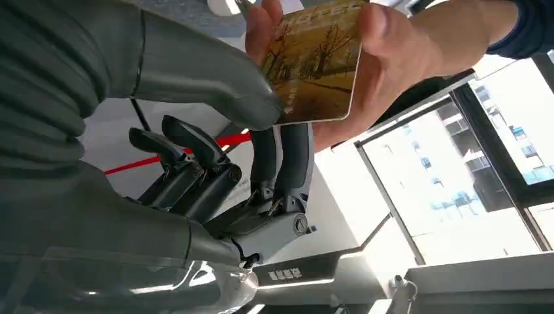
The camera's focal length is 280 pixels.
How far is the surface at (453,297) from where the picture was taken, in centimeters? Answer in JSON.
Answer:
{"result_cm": 312.4}
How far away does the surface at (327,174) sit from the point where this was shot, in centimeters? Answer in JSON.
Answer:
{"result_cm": 332.3}
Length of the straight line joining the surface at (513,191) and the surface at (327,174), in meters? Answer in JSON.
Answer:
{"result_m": 1.930}
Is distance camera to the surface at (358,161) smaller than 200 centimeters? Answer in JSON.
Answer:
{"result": false}
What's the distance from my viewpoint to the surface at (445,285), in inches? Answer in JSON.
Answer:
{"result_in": 126.1}
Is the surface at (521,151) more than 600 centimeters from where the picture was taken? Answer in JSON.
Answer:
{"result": false}
